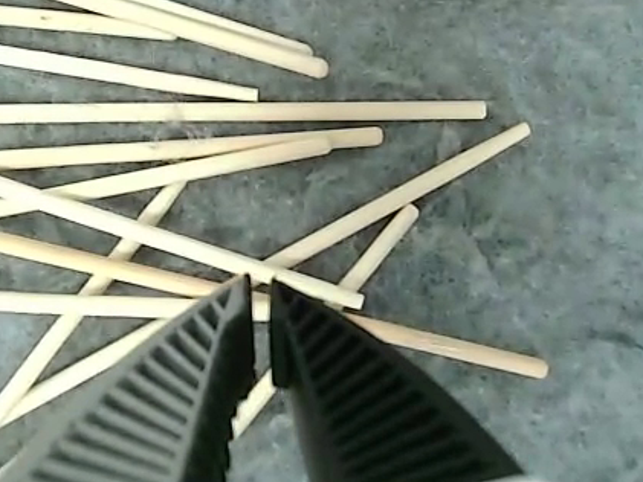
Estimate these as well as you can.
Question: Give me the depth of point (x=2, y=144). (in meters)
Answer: 0.207 m.

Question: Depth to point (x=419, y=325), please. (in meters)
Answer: 0.210 m.

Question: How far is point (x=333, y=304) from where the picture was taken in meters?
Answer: 0.207 m.

